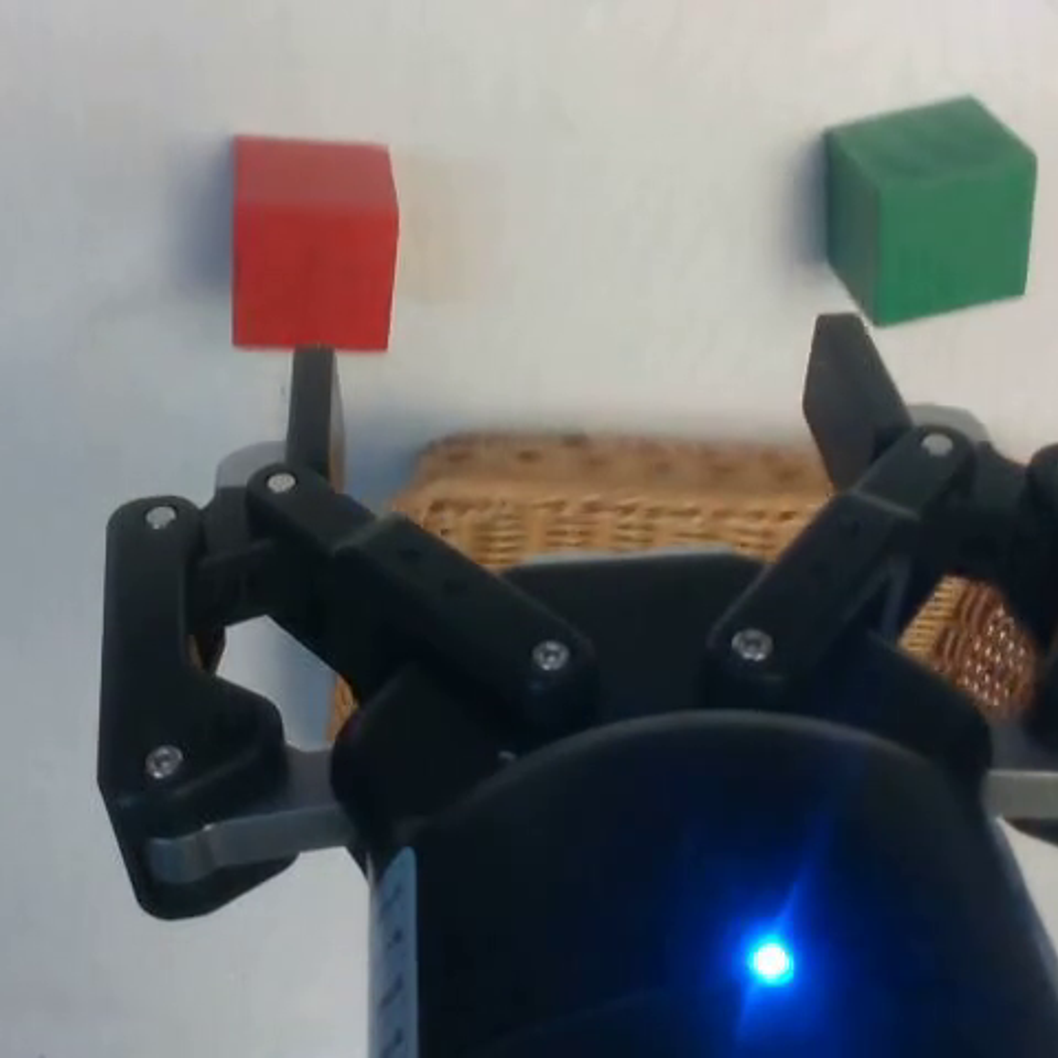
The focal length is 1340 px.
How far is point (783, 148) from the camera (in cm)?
44.9
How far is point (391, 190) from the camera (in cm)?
41.2
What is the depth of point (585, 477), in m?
0.482
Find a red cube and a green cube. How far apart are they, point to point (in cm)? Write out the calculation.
Red cube: pixel (318, 243), depth ≈ 40.2 cm
Green cube: pixel (931, 206), depth ≈ 41.1 cm
Difference across the image ≈ 18.6 cm
Depth difference = 41.1 − 40.2 = 0.9 cm
Total distance = √(difference across the image² + depth difference²) = √(18.6² + 0.9²) = 18.6 cm
